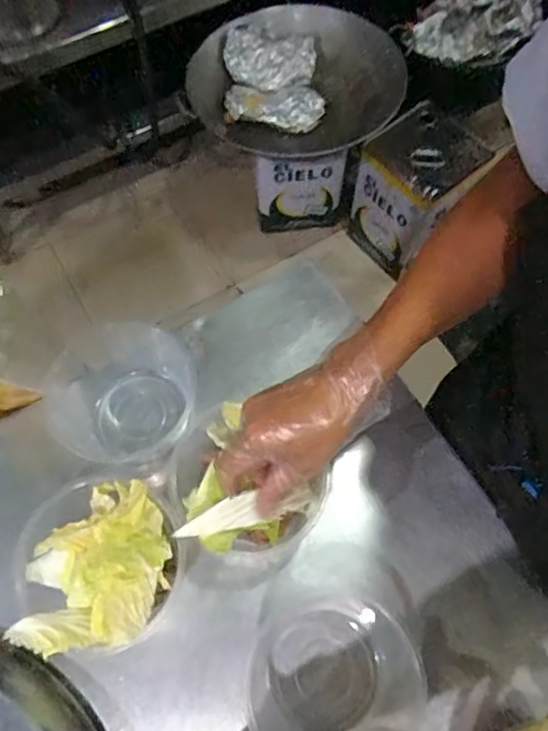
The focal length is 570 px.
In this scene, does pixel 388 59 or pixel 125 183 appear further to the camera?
pixel 125 183

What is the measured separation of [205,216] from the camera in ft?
5.23

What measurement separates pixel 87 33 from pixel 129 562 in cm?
110.3

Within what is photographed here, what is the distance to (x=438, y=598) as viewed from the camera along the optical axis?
0.57m

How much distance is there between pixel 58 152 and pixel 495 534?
1310 mm

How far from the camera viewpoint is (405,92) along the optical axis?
1.37 meters

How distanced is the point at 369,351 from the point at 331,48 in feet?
3.85

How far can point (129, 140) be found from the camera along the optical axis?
1.48 meters

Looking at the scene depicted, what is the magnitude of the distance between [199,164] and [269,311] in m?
1.06

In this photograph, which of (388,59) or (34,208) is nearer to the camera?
(388,59)

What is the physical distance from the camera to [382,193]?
137.6cm

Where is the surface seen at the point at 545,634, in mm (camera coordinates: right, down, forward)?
(264, 262, 556)

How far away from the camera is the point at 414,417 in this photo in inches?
25.02

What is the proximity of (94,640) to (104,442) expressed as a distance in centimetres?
19.6

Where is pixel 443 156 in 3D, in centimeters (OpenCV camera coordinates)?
(39.8, -49.3, 133.6)

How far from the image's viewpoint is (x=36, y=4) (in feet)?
3.54

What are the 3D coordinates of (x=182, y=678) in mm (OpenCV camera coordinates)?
(-87, 296, 545)

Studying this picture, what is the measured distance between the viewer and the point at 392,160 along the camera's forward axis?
1.30 meters

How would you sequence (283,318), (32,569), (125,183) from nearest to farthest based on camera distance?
(32,569), (283,318), (125,183)

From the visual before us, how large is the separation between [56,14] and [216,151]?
0.57 metres

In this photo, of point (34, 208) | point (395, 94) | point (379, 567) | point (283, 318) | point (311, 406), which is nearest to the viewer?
point (311, 406)

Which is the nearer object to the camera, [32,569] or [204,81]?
[32,569]

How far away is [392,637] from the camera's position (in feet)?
1.82
